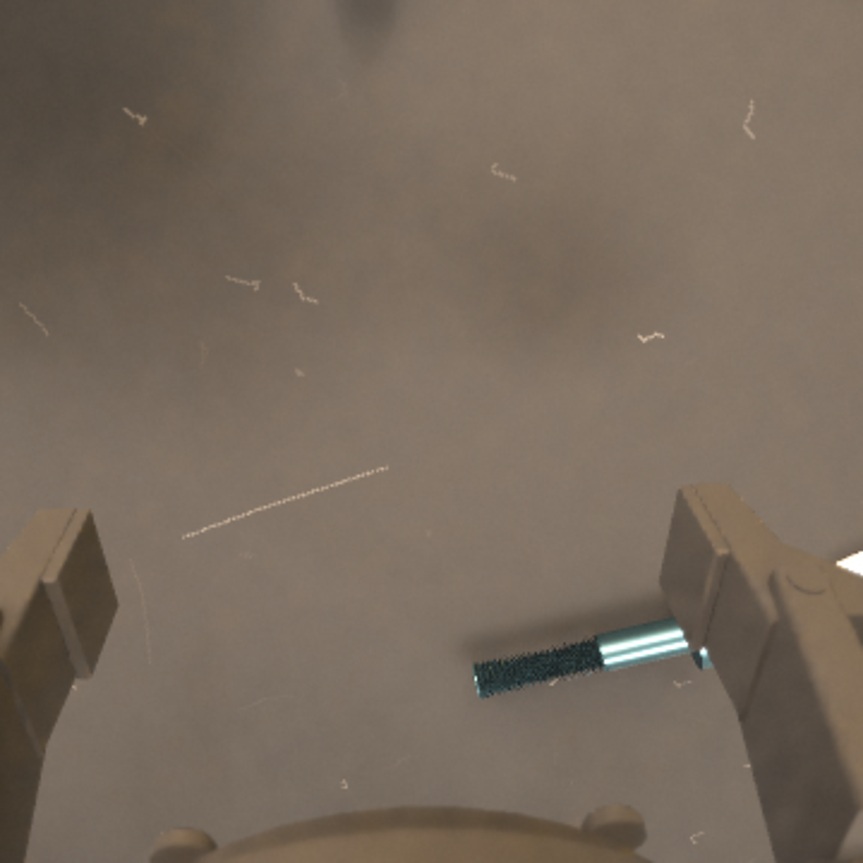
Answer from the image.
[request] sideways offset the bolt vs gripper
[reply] 2.0 in right, roughly.
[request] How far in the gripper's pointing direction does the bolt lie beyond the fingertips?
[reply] About 1.7 in.
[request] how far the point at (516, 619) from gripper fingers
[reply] Distance is 3.9 in.
